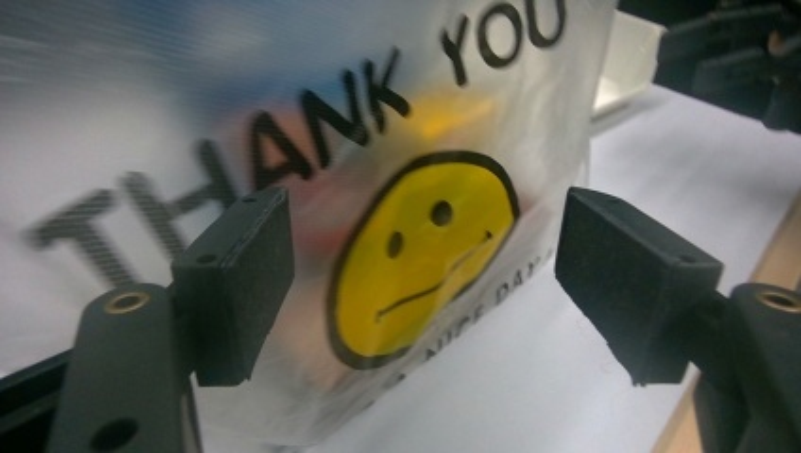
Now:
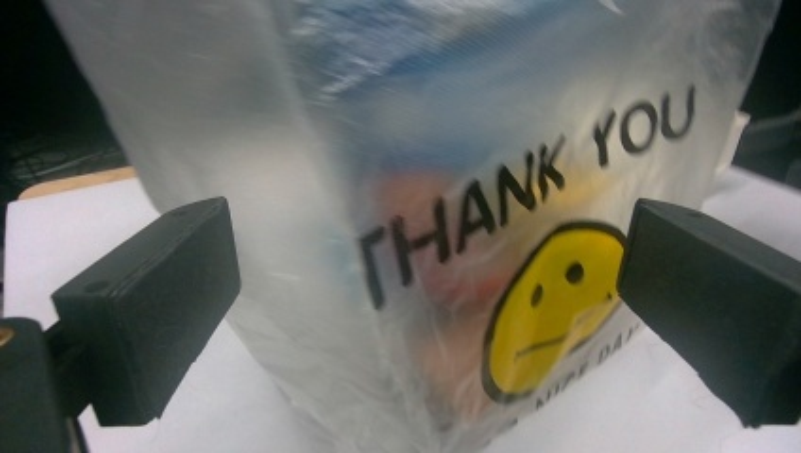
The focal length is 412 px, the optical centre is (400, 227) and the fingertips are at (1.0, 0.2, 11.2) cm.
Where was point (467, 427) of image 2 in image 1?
[323, 403]
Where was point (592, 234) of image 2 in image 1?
[457, 167]
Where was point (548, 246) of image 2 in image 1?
[400, 186]
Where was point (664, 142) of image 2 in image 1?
[534, 50]
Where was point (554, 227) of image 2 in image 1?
[404, 162]
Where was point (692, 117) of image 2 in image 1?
[564, 19]
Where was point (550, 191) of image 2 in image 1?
[390, 119]
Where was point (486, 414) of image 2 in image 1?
[348, 383]
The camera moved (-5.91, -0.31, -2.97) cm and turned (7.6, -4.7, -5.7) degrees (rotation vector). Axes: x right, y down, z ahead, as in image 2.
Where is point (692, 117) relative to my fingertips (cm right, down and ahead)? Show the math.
Match in image 1: (564, 19)
Lens distortion: small
Corrected for the turn = (564, 19) rotated by (-7.6, 4.7, 5.7) degrees = (612, 95)
Shift in x = 612 - 692 = -80 px
Pixels from centre = 612 - 400 = 212 px
Depth = (focal length * move right - pixels from centre * move ahead) / shift = (412 * (-5.91) - 212 * (-2.97)) / (-80) = (-2434.92 - (-629.64)) / (-80) = -1805.28 / (-80) = 22.6 cm
Right of the camera ~ 16.2 cm
Down from the camera ~ -6.0 cm
From the fingertips = (right, down, depth) - fingertips = (16.2, -6.0, 22.6) - (1.0, 0.2, 11.2) = (15.2, -6.2, 11.4) cm
Between the fingers? no
